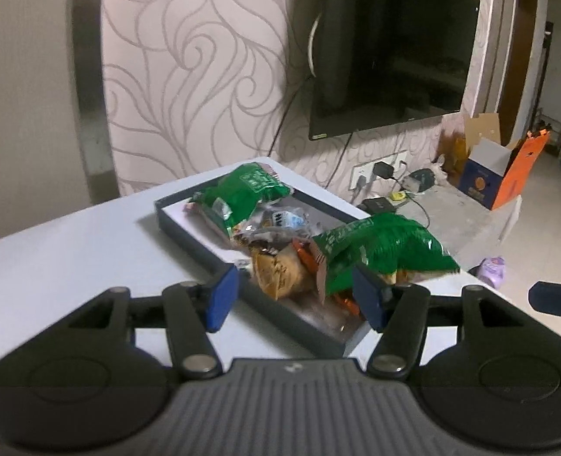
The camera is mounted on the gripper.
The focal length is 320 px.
- At which pixel can you see a white table, and how far away, in mm?
= (51, 255), 348 mm
- From the camera's viewpoint, is the spot at pixel (484, 183) closer in than the spot at pixel (341, 119)? Return a boolean.
= False
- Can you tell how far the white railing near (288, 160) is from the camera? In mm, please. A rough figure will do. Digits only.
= No white railing visible.
- Locate the dark grey tray with one point.
= (199, 246)
